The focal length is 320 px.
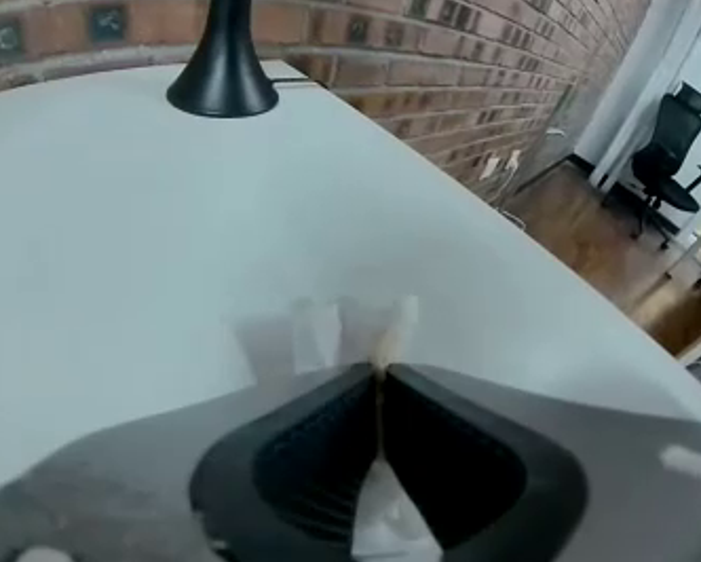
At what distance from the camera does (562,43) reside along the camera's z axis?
0.79 meters

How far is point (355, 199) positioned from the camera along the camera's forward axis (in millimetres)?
193

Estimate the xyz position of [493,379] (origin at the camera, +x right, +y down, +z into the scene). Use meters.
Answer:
(0.062, 0.045, 0.137)

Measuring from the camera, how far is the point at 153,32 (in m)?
0.23

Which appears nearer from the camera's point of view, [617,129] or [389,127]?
[389,127]

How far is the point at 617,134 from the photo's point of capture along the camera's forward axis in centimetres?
209.4

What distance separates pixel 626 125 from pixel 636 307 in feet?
5.32

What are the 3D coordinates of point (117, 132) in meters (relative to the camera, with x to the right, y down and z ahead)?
(-0.166, -0.095, 0.180)

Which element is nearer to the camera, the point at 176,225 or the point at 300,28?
the point at 176,225

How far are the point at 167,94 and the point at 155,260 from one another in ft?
0.60

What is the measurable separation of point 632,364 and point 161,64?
1.545 feet

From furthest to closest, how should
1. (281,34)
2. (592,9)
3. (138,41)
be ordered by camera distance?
(592,9), (281,34), (138,41)

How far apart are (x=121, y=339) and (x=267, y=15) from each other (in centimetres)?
36.4

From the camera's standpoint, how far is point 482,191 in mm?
1279

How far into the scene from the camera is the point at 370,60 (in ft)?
1.38

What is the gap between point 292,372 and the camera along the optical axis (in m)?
0.13

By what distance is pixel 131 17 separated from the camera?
20.5cm
